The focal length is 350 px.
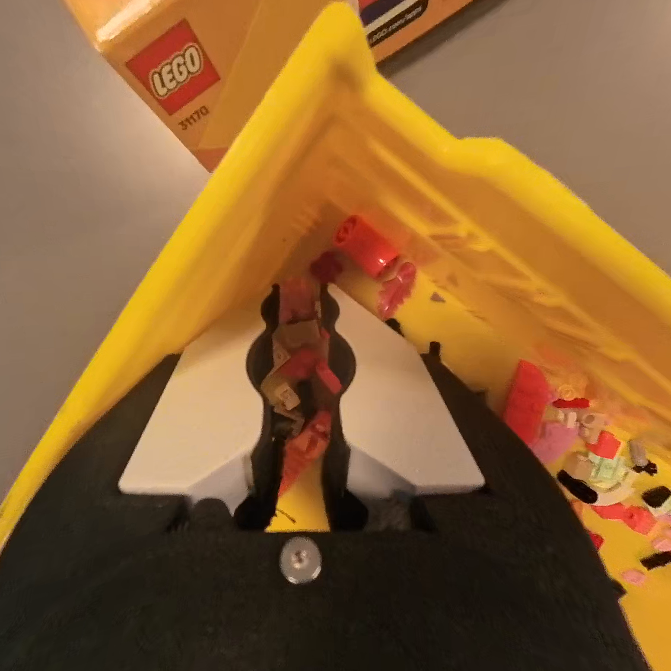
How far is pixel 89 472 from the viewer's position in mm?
63

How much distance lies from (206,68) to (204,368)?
0.291ft

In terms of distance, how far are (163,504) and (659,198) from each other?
0.707 feet

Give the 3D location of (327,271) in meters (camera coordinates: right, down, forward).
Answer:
(-0.004, -0.030, 0.159)

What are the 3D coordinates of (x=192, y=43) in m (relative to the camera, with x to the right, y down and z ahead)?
(-0.040, -0.081, 0.090)

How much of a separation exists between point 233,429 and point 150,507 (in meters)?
0.020

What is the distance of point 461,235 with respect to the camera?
94 mm

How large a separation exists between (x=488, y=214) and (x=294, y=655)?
0.080 metres

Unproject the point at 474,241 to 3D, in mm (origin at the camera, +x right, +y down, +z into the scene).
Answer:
(35, -24, 93)

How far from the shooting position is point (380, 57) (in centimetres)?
12.9

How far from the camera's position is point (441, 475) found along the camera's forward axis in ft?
0.227

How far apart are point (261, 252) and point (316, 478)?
13.1cm

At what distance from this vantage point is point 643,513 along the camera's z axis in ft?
0.648

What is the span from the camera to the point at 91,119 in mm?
140

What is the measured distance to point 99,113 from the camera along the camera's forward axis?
139 millimetres

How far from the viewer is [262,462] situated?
72 mm

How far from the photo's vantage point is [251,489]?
72 mm

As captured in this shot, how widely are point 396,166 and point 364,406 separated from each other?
5.6 cm
